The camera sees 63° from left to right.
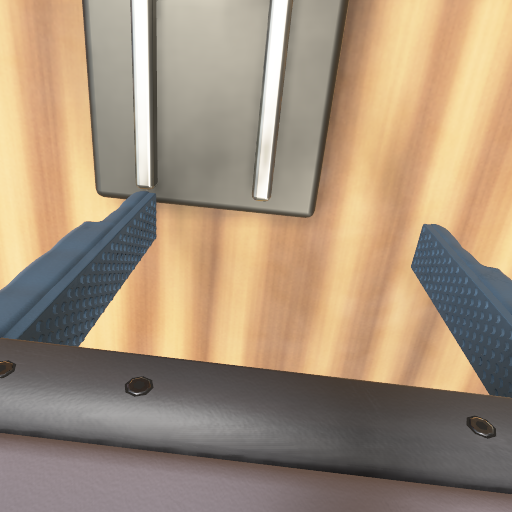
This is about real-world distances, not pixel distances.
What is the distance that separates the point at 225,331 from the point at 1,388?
0.215 metres

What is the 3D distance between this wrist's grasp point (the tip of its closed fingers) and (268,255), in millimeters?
50

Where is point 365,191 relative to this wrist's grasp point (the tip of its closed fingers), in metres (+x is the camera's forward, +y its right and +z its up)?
(0.029, 0.047, 0.024)

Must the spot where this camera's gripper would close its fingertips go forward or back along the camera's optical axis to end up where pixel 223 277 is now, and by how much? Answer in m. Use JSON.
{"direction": "forward", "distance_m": 0.056}

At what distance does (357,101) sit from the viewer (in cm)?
21.6

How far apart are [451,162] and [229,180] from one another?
0.121 meters

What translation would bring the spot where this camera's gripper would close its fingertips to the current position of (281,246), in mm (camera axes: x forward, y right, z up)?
(45, 0, -7)

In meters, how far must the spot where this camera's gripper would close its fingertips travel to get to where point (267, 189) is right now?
0.023

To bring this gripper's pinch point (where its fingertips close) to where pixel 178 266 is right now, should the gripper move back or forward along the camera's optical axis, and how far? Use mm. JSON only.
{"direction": "forward", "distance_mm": 54}

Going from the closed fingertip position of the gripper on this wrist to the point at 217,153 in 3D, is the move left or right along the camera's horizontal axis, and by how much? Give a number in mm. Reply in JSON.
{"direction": "left", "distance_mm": 34}

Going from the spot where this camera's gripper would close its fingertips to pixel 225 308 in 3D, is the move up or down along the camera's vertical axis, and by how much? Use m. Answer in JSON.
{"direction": "down", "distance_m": 0.047}

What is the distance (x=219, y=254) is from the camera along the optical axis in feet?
0.842

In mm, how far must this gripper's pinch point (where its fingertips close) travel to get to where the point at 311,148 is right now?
43

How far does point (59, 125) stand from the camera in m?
0.228

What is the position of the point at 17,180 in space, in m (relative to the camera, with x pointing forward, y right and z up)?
(0.242, -0.138, 0.044)

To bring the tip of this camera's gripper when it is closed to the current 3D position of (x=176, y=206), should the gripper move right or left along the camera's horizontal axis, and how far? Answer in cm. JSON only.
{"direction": "left", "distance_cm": 6.1}

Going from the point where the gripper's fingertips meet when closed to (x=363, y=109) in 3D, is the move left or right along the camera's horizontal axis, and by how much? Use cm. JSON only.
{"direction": "right", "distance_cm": 4.1}

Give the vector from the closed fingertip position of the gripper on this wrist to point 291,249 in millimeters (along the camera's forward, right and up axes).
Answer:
(46, 7, -9)

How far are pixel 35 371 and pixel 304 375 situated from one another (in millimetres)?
48

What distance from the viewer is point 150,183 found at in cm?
21.3
